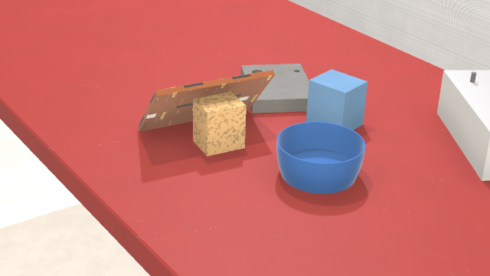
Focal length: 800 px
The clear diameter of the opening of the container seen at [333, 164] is 8.3 centimetres.
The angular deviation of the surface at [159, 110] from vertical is 40 degrees.
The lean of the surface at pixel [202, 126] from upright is 0 degrees.
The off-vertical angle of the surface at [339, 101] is 0 degrees.
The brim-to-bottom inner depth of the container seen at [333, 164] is 2.8 centimetres.
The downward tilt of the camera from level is 28 degrees.
